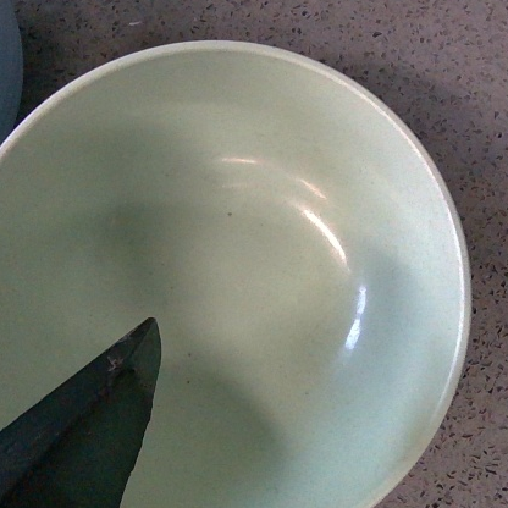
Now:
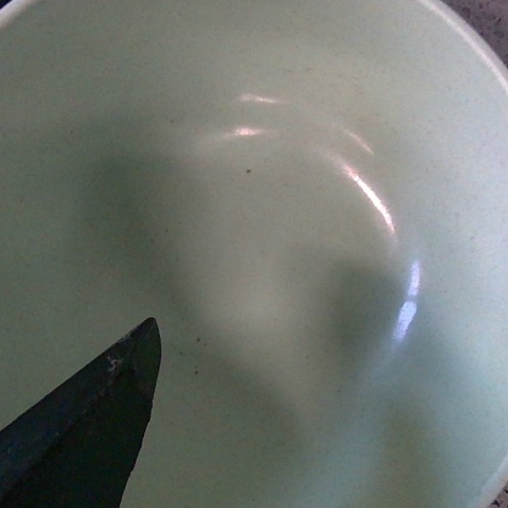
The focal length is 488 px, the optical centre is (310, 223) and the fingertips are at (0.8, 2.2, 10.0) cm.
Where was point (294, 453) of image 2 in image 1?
[270, 446]
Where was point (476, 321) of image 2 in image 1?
[411, 332]
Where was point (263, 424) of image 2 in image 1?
[245, 423]
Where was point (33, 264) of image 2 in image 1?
[55, 294]
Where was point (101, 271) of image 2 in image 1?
[109, 299]
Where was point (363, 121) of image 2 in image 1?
[321, 174]
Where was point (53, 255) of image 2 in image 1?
[71, 286]
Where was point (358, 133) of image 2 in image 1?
[317, 183]
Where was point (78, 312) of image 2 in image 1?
[91, 332]
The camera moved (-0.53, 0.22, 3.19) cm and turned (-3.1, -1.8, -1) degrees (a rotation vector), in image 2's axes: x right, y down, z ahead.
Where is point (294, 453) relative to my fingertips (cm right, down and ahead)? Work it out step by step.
In image 1: (270, 446)
Lens distortion: small
Without the rotation = (270, 446) rotated by (3.1, 1.8, 1) degrees = (283, 414)
Shift in y = 414 − 453 = -39 px
Pixels from centre = 414 − 223 = 191 px
Depth = (focal length × move down − pixels from centre × move ahead) / shift = (488 × 0.22 − 191 × 3.19) / (-39) = (107.36 − 609.29) / (-39) = -501.93 / (-39) = 12.9 cm
Right of the camera = (x − centre x) × depth / focal length = (294 − 310) × 12.9 / 488 = -0.4 cm
Down from the camera = (y − centre y) × depth / focal length = (453 − 223) × 12.9 / 488 = 6.1 cm
Offset = (right, down, depth) − fingertips = (-0.4, 6.1, 12.9) − (0.8, 2.2, 10.0) = (-1.2, 3.9, 2.9) cm
Between the fingers? no
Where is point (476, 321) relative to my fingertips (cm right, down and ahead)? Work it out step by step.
In image 1: (411, 332)
Lens distortion: small
Without the rotation = (411, 332) rotated by (3.1, 1.8, 1) degrees = (424, 307)
Shift in x = 424 − 476 = -52 px
Pixels from centre = 424 − 310 = 114 px
Depth = (focal length × move right − pixels from centre × move ahead) / shift = (488 × (-0.53) − 114 × 3.19) / (-52) = (-258.64 − 363.66) / (-52) = -622.3 / (-52) = 12.0 cm
Right of the camera = (x − centre x) × depth / focal length = (476 − 310) × 12.0 / 488 = 4.1 cm
Down from the camera = (y − centre y) × depth / focal length = (321 − 223) × 12.0 / 488 = 2.4 cm
Offset = (right, down, depth) − fingertips = (4.1, 2.4, 12.0) − (0.8, 2.2, 10.0) = (3.3, 0.2, 2.0) cm
Between the fingers? no
